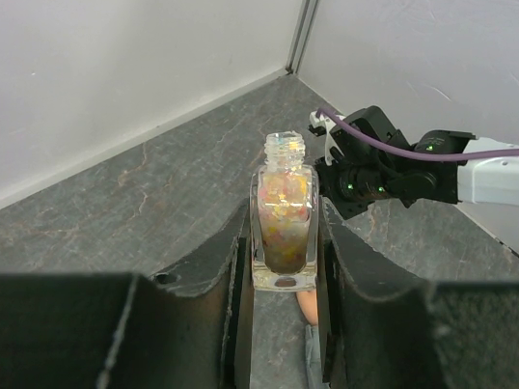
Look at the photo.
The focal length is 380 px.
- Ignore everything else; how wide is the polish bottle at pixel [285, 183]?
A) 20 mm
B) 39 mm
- A) 20 mm
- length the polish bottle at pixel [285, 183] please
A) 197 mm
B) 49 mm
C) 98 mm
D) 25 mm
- B) 49 mm
